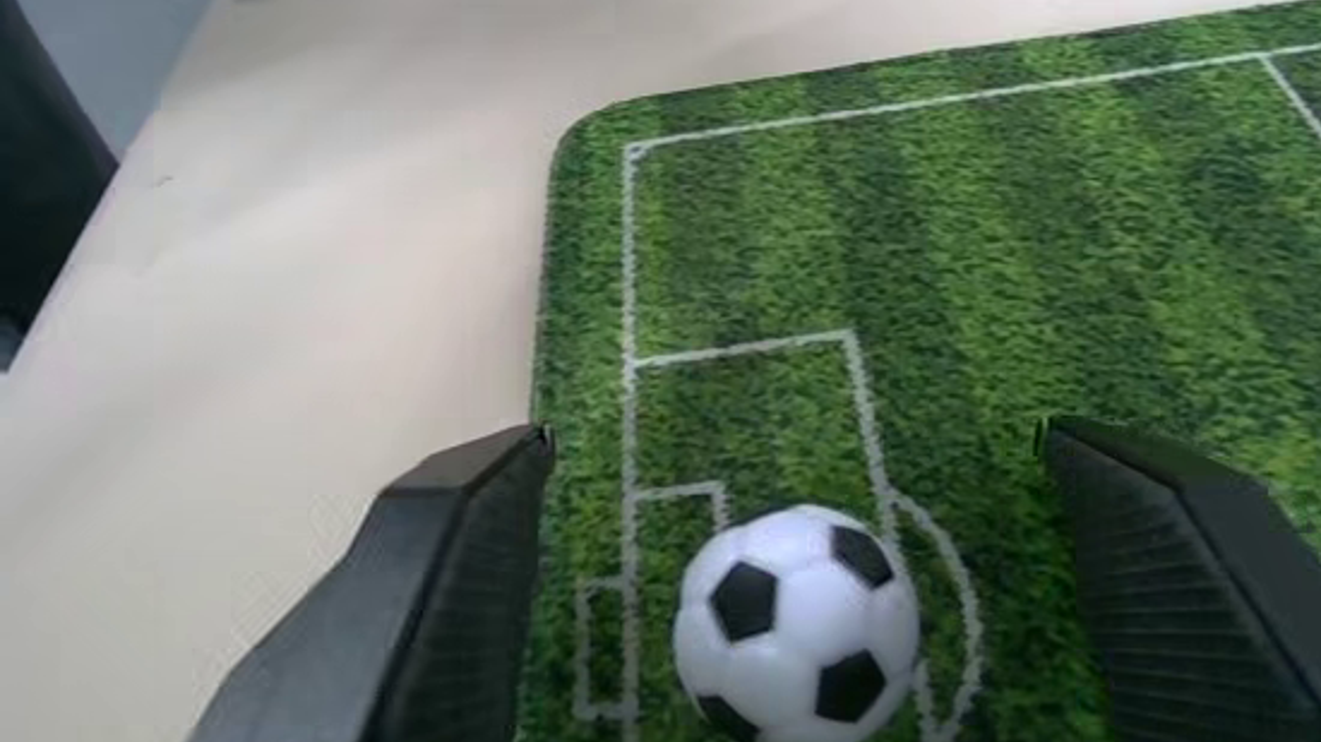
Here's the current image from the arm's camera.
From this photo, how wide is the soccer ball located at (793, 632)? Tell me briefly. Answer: 2.4 cm
